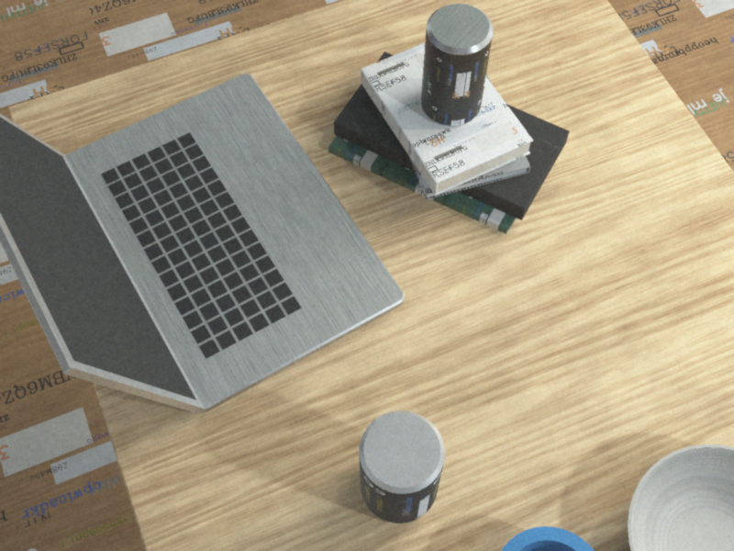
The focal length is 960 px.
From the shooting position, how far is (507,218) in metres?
1.05

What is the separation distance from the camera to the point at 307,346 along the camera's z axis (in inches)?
38.43

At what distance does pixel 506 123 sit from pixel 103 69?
120.0cm

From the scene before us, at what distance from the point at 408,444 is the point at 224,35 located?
140.3 centimetres

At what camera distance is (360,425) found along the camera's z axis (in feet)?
3.11

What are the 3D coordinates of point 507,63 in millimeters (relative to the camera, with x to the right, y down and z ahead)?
(171, -257, 1167)

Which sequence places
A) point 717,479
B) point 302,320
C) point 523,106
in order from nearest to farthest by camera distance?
1. point 717,479
2. point 302,320
3. point 523,106

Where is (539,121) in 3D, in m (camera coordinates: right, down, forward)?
(0.194, -0.173, 1.082)

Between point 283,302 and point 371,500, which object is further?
point 283,302

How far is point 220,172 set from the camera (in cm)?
107.8

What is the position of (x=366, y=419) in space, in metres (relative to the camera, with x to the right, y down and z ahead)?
(0.000, 0.142, 0.952)

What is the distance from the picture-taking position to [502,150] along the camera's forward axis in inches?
40.15

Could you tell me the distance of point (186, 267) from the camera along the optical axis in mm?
1019

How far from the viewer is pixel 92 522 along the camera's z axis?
153.5 centimetres

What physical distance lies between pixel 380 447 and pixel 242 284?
0.27 m

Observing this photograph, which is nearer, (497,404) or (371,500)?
(371,500)

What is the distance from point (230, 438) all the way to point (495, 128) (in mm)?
429

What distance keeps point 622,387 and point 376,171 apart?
35.8cm

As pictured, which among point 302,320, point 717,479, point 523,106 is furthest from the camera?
point 523,106

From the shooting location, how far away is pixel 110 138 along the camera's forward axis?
43.35 inches

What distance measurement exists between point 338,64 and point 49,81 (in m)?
1.02

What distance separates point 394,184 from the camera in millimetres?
1084
